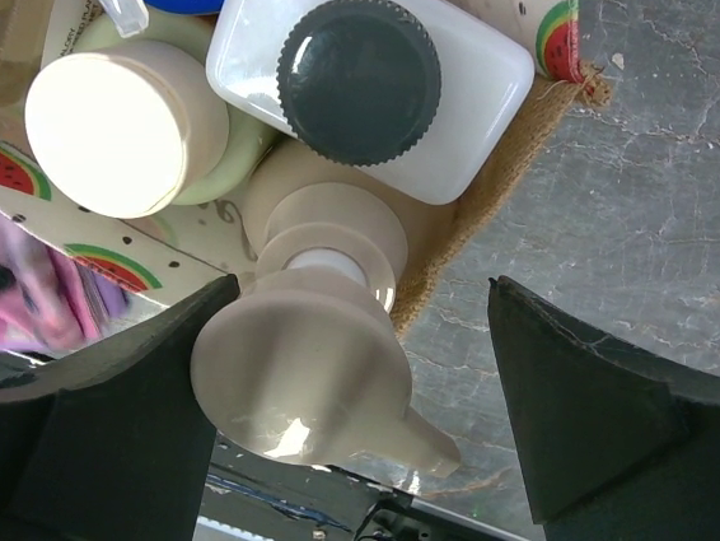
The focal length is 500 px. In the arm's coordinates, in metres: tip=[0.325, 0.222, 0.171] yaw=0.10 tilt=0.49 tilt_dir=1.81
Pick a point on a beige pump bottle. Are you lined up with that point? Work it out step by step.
Beige pump bottle: at (302, 372)
Spot straight below the gripper: (362, 293)
Error right in the image ≈ -0.008 m
Error up in the image ≈ 0.011 m, ignoring height (the point only appears below the landing spot because of the viewpoint)
Image right, in the arm's axes = (cos(yaw), sin(yaw)) = (cos(0.10), sin(0.10)) = (0.995, 0.100)
Image up, in the arm's axes = (-sin(yaw), cos(yaw)) = (-0.100, 0.995)
Move = error right * image right + error up * image up = -0.008 * (0.995, 0.100) + 0.011 * (-0.100, 0.995) = (-0.009, 0.010) m
New position = tip + move = (0.325, 0.222) + (-0.009, 0.010) = (0.316, 0.232) m
Distance to move = sqrt((-0.009)^2 + 0.010^2) = 0.013 m
Lined up (within 0.02 m)? 0.013 < 0.02, so yes
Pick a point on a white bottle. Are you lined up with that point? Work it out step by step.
White bottle: at (333, 50)
Spot straight below the gripper: (362, 293)
Error right in the image ≈ -0.004 m
Error up in the image ≈ 0.070 m
Image right, in the arm's axes = (cos(yaw), sin(yaw)) = (cos(0.10), sin(0.10)) = (0.995, 0.100)
Image up, in the arm's axes = (-sin(yaw), cos(yaw)) = (-0.100, 0.995)
Move = error right * image right + error up * image up = -0.004 * (0.995, 0.100) + 0.070 * (-0.100, 0.995) = (-0.011, 0.069) m
New position = tip + move = (0.325, 0.222) + (-0.011, 0.069) = (0.314, 0.291) m
Distance to move = sqrt((-0.011)^2 + 0.069^2) = 0.070 m
Lined up (within 0.02 m)? 0.070 >= 0.02, so no
